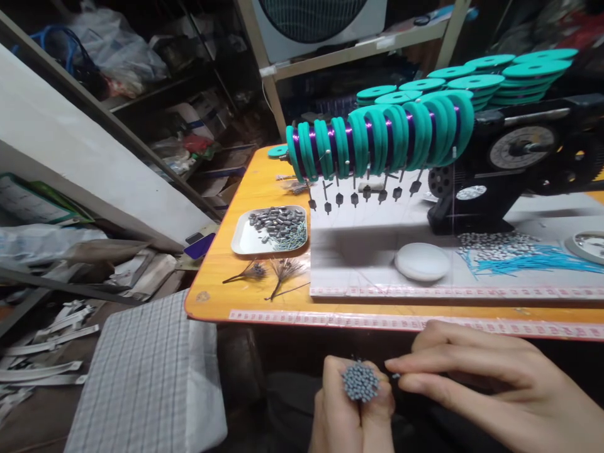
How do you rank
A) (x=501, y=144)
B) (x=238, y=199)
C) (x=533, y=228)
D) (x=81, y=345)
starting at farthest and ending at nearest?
(x=81, y=345) → (x=238, y=199) → (x=533, y=228) → (x=501, y=144)

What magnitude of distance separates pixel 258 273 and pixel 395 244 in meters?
0.21

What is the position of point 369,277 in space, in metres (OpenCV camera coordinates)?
(0.085, 0.087, 0.265)

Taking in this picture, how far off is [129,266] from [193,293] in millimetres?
731

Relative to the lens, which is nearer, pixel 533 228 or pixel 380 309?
pixel 380 309

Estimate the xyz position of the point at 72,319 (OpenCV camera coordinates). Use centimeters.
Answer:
(-72.7, 38.9, 58.5)

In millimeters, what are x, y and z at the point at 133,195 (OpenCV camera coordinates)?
(-640, -154, 709)

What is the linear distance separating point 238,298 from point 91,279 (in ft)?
3.12

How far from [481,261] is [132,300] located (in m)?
1.14

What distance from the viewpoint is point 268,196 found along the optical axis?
1.489 ft

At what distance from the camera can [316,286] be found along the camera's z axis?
0.878 feet

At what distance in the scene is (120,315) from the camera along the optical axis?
0.52m

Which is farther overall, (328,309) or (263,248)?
(263,248)

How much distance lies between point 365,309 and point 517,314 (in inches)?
6.07

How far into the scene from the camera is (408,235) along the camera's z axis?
0.30 m

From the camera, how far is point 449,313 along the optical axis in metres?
0.24

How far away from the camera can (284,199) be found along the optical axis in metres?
0.43

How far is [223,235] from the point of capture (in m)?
0.39

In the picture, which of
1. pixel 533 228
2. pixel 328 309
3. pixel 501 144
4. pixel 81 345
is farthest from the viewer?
pixel 81 345

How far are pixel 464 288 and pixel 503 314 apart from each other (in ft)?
0.15

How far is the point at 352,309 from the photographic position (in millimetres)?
249

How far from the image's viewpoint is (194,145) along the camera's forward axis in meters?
1.07
